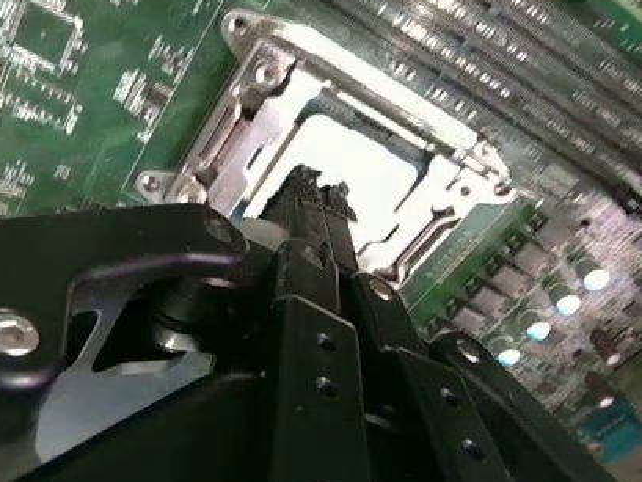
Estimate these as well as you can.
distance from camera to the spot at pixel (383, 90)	0.179m
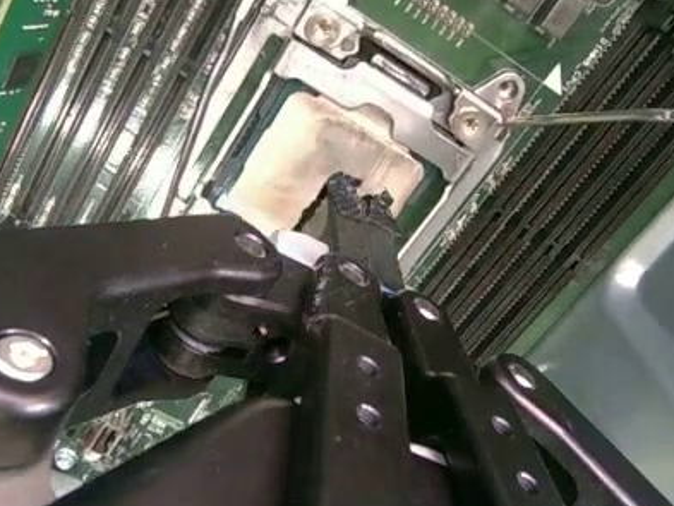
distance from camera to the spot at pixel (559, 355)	0.215m
